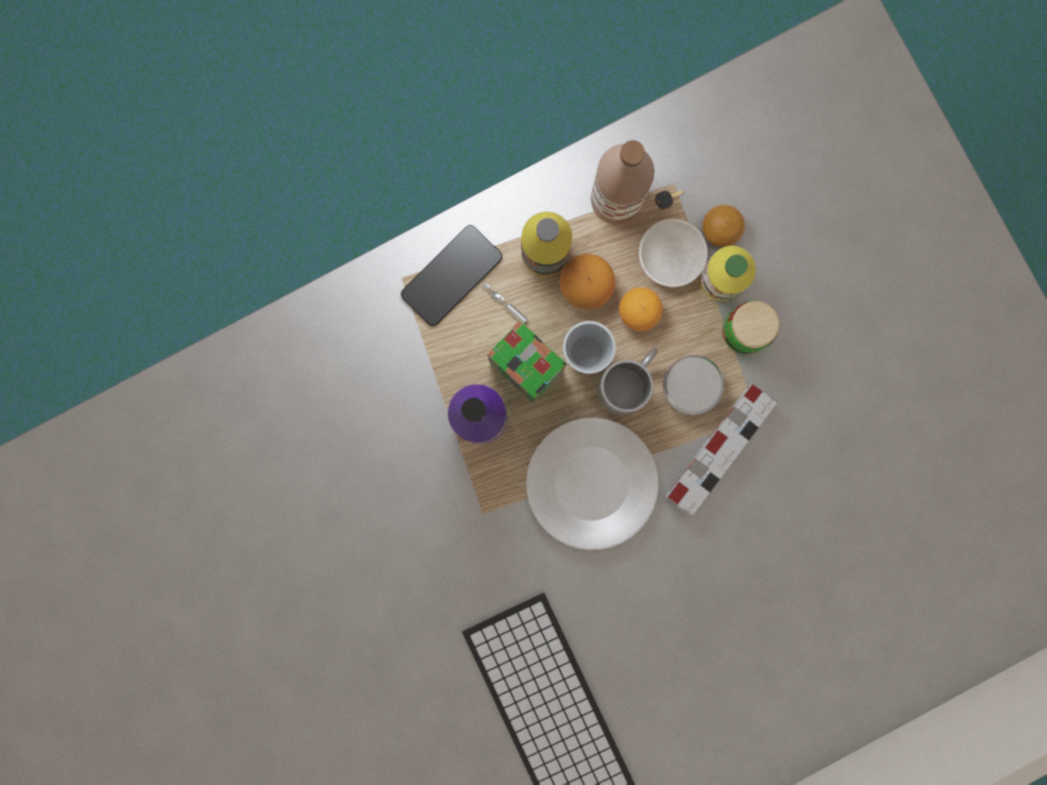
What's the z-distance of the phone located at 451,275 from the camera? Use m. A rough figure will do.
2.0
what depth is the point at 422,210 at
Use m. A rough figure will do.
2.8
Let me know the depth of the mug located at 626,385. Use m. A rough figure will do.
2.0
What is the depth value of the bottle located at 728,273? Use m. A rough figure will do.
1.9
